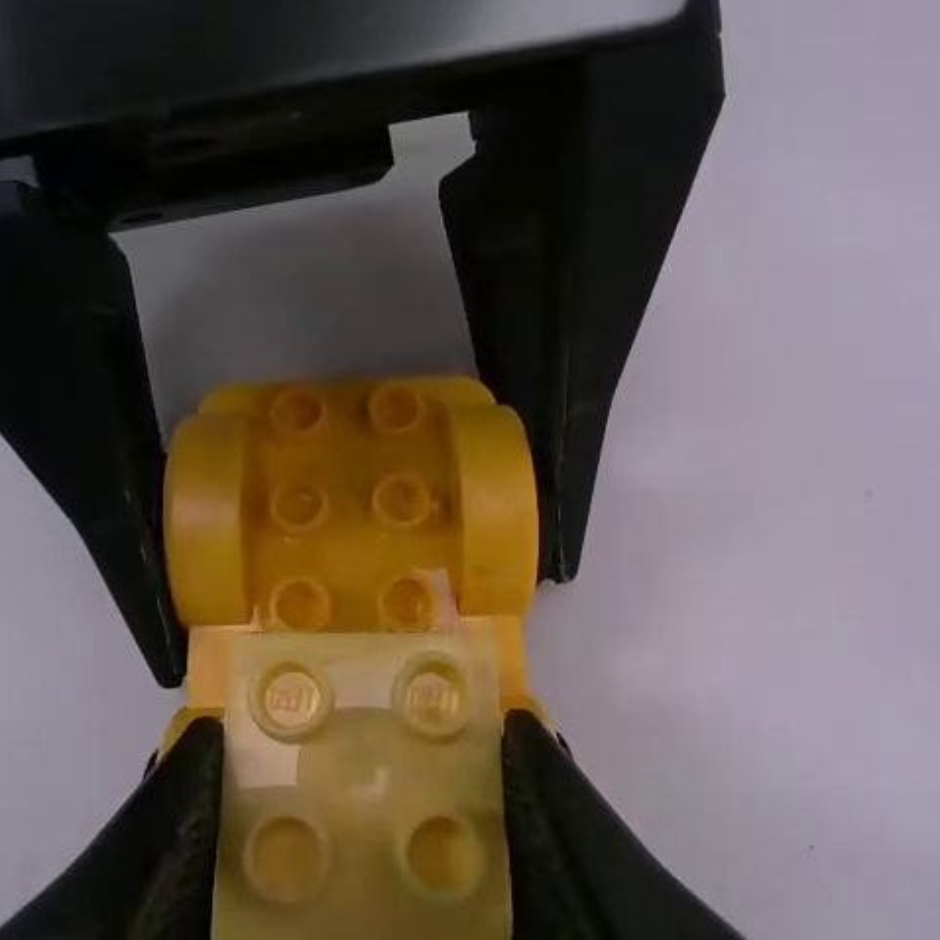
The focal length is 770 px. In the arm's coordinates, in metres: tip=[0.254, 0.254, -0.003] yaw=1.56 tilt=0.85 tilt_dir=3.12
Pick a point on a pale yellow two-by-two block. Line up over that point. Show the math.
Pale yellow two-by-two block: at (360, 795)
Going straight down, the gripper lands at: (367, 759)
Error right in the image ≈ -0.001 m
Error up in the image ≈ -0.004 m
Image right, in the arm's axes = (cos(yaw), sin(yaw)) = (cos(1.56), sin(1.56)) = (0.011, 1.000)
Image up, in the arm's axes = (-sin(yaw), cos(yaw)) = (-1.000, 0.011)
Move = error right × image right + error up × image up = -0.001 × (0.011, 1.000) + (-0.004) × (-1.000, 0.011) = (0.004, -0.001) m
Target = tip + move = (0.254, 0.254) + (0.004, -0.001) = (0.258, 0.253) m
Length of the move = √(0.004² + (-0.001)²) = 0.004 m
Lined up before the move (within 0.02 m)? 0.004 < 0.02, so yes
